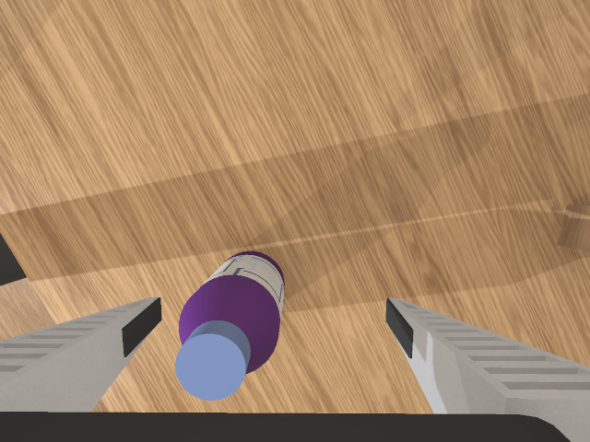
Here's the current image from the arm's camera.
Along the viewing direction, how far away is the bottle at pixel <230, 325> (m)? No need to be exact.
roughly 0.14 m
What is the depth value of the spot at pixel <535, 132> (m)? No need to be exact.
roughly 0.23 m
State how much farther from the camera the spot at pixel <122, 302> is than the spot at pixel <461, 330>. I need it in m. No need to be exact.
roughly 0.14 m
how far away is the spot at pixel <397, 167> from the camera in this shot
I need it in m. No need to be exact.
roughly 0.23 m
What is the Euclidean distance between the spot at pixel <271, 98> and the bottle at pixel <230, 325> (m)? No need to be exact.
roughly 0.17 m
